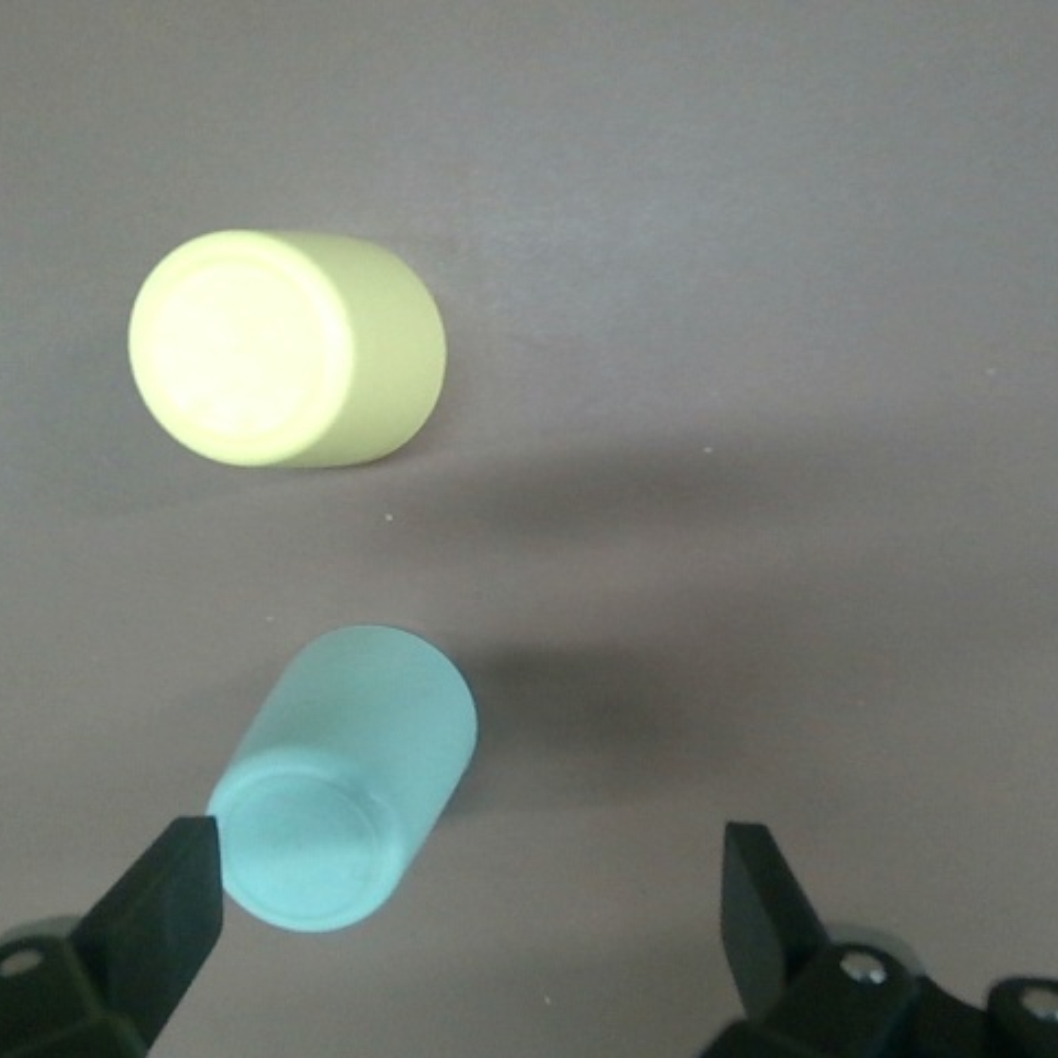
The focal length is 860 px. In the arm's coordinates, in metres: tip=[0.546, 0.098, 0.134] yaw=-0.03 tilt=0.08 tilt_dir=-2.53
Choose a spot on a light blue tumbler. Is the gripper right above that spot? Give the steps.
Light blue tumbler: at (351, 759)
Where the gripper would land: (528, 636)
Gap right in the picture ≈ -0.041 m
Gap up in the picture ≈ -0.008 m
Picture right, in the arm's axes = (cos(yaw), sin(yaw)) = (cos(-0.03), sin(-0.03)) = (1.000, -0.030)
Picture up, in the arm's axes = (-sin(yaw), cos(yaw)) = (0.030, 1.000)
Move = gap right · picture right + gap up · picture up = -0.041 · (1.000, -0.030) + (-0.008) · (0.030, 1.000) = (-0.041, -0.007) m
Goal = tip + move = (0.546, 0.098) + (-0.041, -0.007) = (0.505, 0.091) m
Distance to move = √((-0.041)² + (-0.007)²) = 0.042 m
Lined up (within 0.02 m)? 0.042 ≥ 0.02, so no
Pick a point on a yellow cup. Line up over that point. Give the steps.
Yellow cup: at (283, 347)
Where the gripper would land: (528, 636)
Gap right in the picture ≈ -0.052 m
Gap up in the picture ≈ 0.096 m
Picture right, in the arm's axes = (cos(yaw), sin(yaw)) = (cos(-0.03), sin(-0.03)) = (1.000, -0.030)
Picture up, in the arm's axes = (-sin(yaw), cos(yaw)) = (0.030, 1.000)
Move = gap right · picture right + gap up · picture up = -0.052 · (1.000, -0.030) + 0.096 · (0.030, 1.000) = (-0.049, 0.098) m
Goal = tip + move = (0.546, 0.098) + (-0.049, 0.098) = (0.497, 0.196) m
Distance to move = √((-0.049)² + 0.098²) = 0.110 m
Lined up before the move (within 0.02 m)? 0.110 ≥ 0.02, so no
